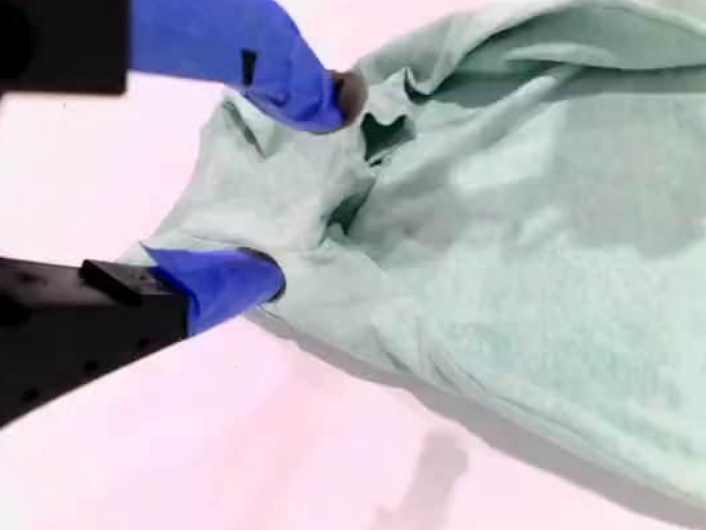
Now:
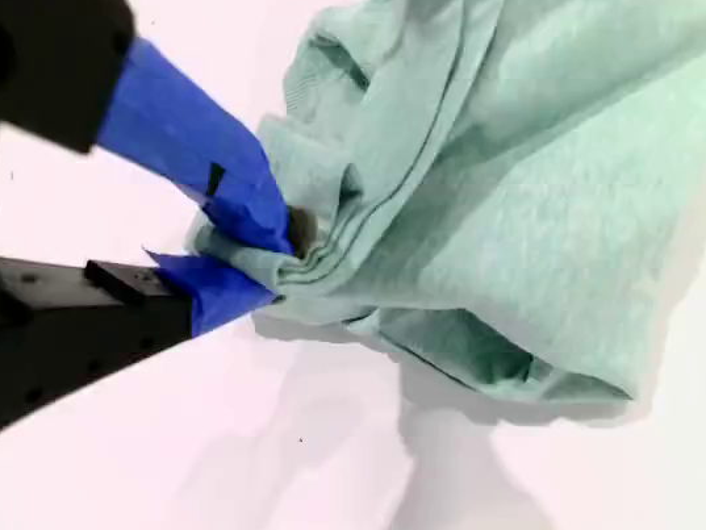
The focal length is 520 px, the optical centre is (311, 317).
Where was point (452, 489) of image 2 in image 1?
[341, 423]
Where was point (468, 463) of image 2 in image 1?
[359, 406]
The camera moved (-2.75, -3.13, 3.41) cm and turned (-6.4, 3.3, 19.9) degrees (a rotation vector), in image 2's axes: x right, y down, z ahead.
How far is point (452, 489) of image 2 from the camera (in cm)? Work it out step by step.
Match in image 1: (341, 423)
Lens distortion: small
With the camera's turn undone = (341, 423) rotated by (6.4, -3.3, -19.9) degrees = (335, 353)
Disparity in y = 353 − 489 = -136 px
Pixels from centre = 353 − 317 = 36 px
Depth = (focal length × move down − pixels from centre × move ahead) / disparity = (520 × (-3.13) − 36 × 3.41) / (-136) = (-1627.6 − 122.76) / (-136) = -1750.36 / (-136) = 12.9 cm
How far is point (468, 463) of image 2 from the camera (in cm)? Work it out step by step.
Match in image 1: (359, 406)
Lens distortion: small
With the camera's turn undone = (359, 406) rotated by (6.4, -3.3, -19.9) degrees = (346, 332)
Disparity in y = 332 − 463 = -131 px
Pixels from centre = 332 − 317 = 15 px
Depth = (focal length × move down − pixels from centre × move ahead) / disparity = (520 × (-3.13) − 15 × 3.41) / (-131) = (-1627.6 − 51.15) / (-131) = -1678.75 / (-131) = 12.8 cm
